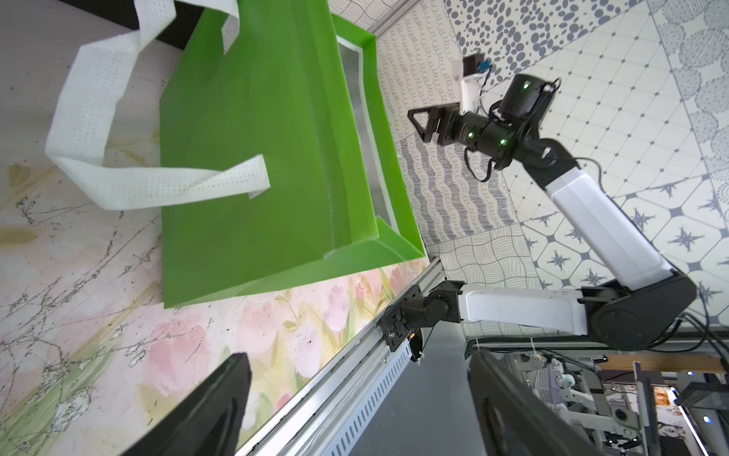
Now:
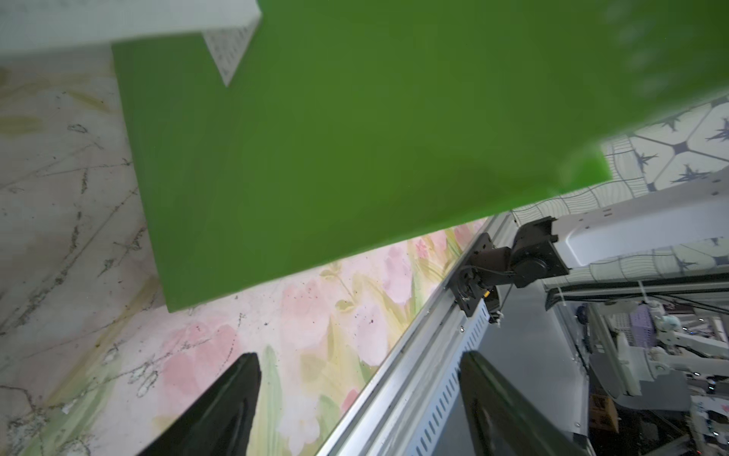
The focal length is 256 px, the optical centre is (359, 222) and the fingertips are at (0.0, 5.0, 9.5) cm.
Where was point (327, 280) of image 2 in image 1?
[279, 304]
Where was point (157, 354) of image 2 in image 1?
[148, 338]
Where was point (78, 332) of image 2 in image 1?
[99, 313]
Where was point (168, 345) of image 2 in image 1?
[156, 333]
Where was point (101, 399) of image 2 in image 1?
[105, 363]
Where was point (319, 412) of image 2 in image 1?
[257, 406]
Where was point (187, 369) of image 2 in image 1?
[166, 353]
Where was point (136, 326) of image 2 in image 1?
[137, 315]
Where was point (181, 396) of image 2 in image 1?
[158, 372]
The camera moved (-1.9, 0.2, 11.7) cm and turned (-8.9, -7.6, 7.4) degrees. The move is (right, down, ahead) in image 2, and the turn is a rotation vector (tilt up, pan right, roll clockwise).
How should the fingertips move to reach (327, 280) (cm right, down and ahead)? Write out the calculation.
Same point in image 1: (279, 304)
Lens distortion: small, but non-square pixels can throw off triangulation
Depth ≈ 29.4 cm
Right of the camera ≈ -3.7 cm
Down from the camera ≈ 6.3 cm
From the fingertips = (right, down, depth) - fingertips = (-3.7, 6.3, 29.4) - (0.0, 5.0, 9.5) = (-3.7, 1.3, 19.9) cm
Between the fingers? no
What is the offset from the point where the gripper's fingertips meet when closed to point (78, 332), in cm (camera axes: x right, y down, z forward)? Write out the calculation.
Same point in image 1: (99, 313)
Lens distortion: small
Without the rotation = (99, 313) rotated by (8.9, 7.6, -7.4) degrees = (179, 289)
Disparity in x = 179 - 78 = 101 px
Pixels from centre = 179 - 359 = -180 px
Depth = (focal length × move right - pixels from centre × move ahead) / disparity = (256 × (-1.9) - (-180) × 11.7) / 101 = (-486.4 - (-2106)) / 101 = 1619.6 / 101 = 16.0 cm
Right of the camera ≈ -17.7 cm
Down from the camera ≈ 6.5 cm
From the fingertips = (right, down, depth) - fingertips = (-17.7, 6.5, 16.0) - (0.0, 5.0, 9.5) = (-17.7, 1.5, 6.5) cm
Between the fingers? no
